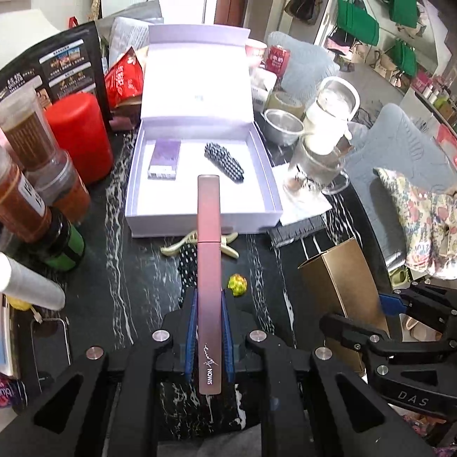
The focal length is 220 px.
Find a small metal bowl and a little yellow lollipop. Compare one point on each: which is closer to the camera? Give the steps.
Small metal bowl: pixel (287, 134), depth ≈ 38.8 cm
Little yellow lollipop: pixel (238, 283), depth ≈ 27.5 cm
Compare the depths: 27.5 < 38.8
Answer: little yellow lollipop
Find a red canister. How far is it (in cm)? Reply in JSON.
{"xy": [76, 118], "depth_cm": 22.7}
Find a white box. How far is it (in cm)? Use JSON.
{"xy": [197, 86], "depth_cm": 35.2}
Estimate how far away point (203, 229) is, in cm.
11.5
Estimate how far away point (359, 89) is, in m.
1.323
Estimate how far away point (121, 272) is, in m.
0.288
